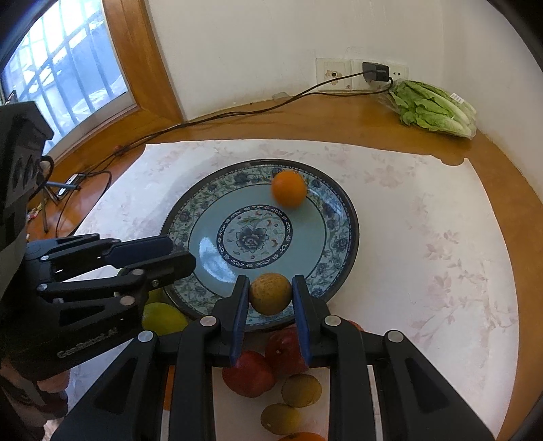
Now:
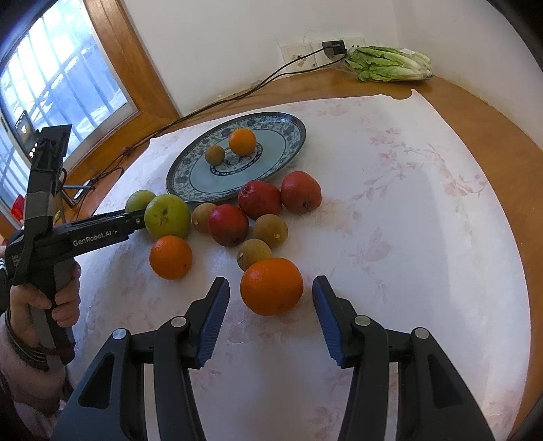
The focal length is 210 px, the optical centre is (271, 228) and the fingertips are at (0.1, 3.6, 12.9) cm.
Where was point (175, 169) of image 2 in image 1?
[170, 226]
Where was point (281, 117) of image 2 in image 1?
[319, 179]
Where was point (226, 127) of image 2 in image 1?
[242, 171]
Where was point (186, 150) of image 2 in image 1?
[186, 196]
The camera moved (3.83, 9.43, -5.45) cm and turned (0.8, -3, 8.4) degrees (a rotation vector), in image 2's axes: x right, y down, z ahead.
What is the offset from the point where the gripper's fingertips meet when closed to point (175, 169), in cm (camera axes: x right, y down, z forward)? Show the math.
Same point in image 1: (170, 226)
Lens distortion: too large to triangulate
Depth by eye ~ 24.9 cm
Right of the camera ~ -12.7 cm
Down from the camera ~ -7.9 cm
From the fingertips = (right, down, depth) - fingertips = (-12.7, -7.9, 24.9) - (0.1, 3.6, 12.9) = (-12.8, -11.5, 12.0) cm
Between the fingers? no
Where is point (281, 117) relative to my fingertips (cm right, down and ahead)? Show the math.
Same point in image 1: (319, 179)
Lens distortion: too large to triangulate
Depth by eye ~ 24.9 cm
Right of the camera ~ 1.3 cm
Down from the camera ~ -14.6 cm
From the fingertips = (right, down, depth) - fingertips = (1.3, -14.6, 24.9) - (0.1, 3.6, 12.9) = (1.2, -18.2, 12.0) cm
Between the fingers? no
